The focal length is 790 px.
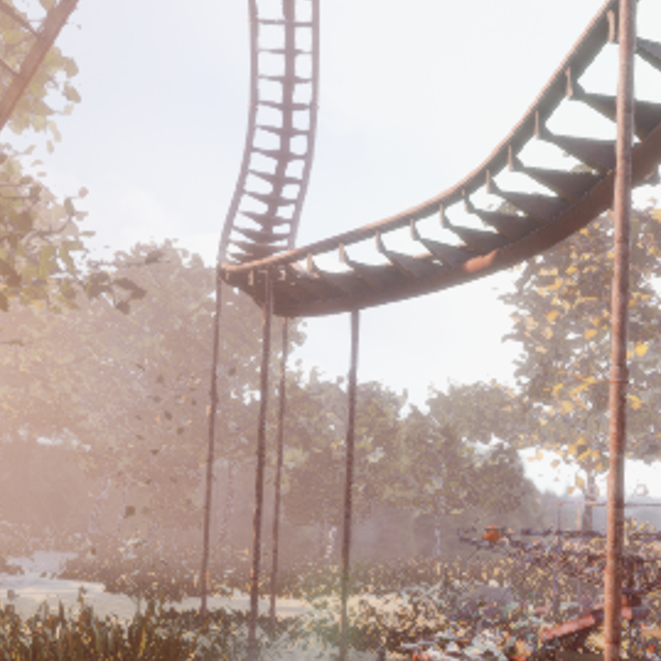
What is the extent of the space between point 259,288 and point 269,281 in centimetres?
210

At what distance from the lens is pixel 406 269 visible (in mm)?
14945

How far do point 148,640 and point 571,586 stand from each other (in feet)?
133

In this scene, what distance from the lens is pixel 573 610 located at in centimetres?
4106

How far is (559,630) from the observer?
22.5 metres

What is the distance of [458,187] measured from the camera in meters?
13.0

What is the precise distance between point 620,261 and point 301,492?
5840 centimetres

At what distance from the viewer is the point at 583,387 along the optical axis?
50.0 meters

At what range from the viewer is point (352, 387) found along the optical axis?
17.8m

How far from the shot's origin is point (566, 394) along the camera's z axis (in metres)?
68.4

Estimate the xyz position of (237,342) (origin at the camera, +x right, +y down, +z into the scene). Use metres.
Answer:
(-8.39, 1.83, 75.05)

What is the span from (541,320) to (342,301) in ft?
218

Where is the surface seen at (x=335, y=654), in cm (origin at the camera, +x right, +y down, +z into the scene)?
(14, 914, 2077)

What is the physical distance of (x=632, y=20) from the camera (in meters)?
8.61

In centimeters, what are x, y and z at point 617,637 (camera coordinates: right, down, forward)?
(281, 299, 704)

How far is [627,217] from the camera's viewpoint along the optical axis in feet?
26.6

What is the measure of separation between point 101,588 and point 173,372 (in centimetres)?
4482
